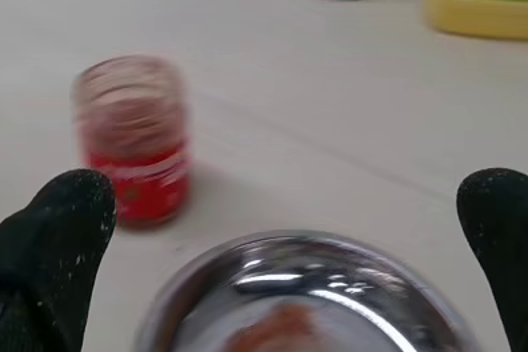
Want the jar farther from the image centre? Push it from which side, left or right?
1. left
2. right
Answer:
2. right
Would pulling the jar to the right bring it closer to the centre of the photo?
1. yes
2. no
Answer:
1. yes
